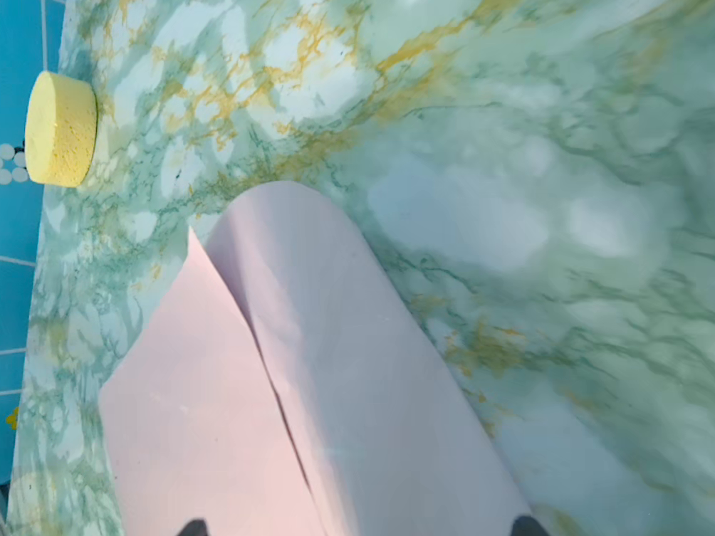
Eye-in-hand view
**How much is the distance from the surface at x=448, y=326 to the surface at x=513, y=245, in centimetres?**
4.0

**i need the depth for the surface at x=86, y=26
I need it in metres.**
0.491

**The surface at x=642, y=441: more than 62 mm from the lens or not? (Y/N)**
Y

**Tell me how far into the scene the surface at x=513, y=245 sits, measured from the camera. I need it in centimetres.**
17.6

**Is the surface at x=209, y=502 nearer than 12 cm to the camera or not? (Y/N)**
N

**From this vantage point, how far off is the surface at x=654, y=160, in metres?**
0.147

